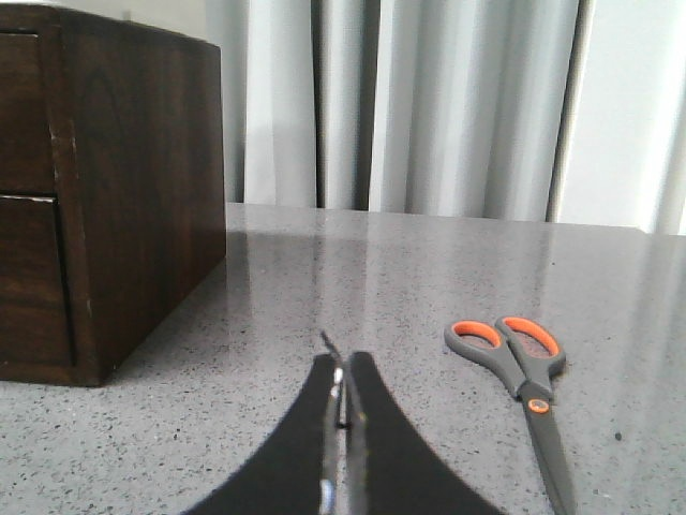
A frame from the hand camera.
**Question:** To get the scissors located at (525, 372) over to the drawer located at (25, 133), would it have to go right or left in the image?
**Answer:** Left

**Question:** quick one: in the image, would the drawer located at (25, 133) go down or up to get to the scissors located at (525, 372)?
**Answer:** Down

